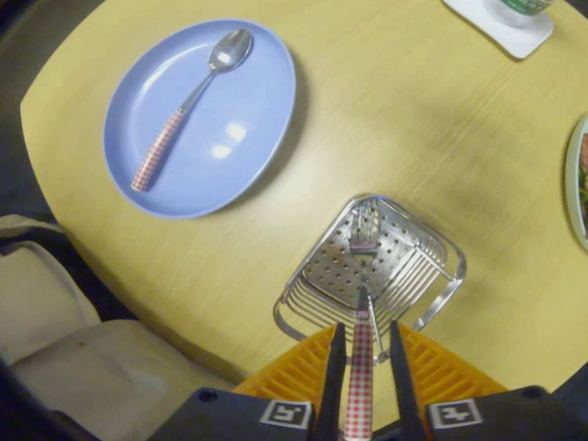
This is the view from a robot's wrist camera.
What's the distance to the blue plate at 248,144 from the camera position in mm? Just the number. 239
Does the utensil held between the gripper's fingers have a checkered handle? Yes, it does.
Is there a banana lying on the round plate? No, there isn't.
Does the camera see the point at 326,368 from a shorter distance than the point at 193,31? yes
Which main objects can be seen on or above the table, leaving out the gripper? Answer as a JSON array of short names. ["blue plate", "spoon", "fork", "metal cutlery holder", "white coaster with a container on it", "dish of food at the right edge"]
